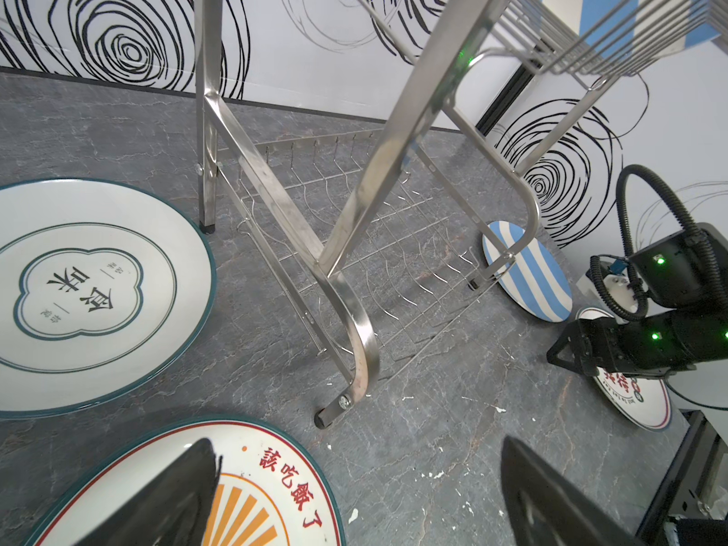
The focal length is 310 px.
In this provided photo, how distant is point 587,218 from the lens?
682 millimetres

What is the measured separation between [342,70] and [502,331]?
0.496 metres

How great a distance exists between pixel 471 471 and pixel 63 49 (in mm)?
664

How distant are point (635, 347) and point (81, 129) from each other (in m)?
0.676

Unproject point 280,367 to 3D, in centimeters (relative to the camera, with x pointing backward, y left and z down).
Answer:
(-29.6, 8.1, 8.7)

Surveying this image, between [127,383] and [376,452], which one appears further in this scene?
[376,452]

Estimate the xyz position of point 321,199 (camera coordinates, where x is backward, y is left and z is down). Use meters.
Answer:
(-0.435, 0.061, -0.097)

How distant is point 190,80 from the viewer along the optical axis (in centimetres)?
45.7

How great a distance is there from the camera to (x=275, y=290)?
0.335m

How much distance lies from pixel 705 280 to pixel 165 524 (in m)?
0.440

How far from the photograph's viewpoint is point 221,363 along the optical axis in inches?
10.88

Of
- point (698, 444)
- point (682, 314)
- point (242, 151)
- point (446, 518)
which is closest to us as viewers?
point (242, 151)

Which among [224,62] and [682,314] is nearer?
[682,314]

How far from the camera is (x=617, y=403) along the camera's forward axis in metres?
0.472

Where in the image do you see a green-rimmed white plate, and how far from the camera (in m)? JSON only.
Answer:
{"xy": [63, 298], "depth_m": 0.244}

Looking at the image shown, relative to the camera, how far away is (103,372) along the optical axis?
228mm

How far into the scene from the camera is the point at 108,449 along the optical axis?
0.217 meters

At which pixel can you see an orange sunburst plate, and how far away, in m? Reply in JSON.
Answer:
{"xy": [257, 492], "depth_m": 0.237}

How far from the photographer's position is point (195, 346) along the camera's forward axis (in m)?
0.274
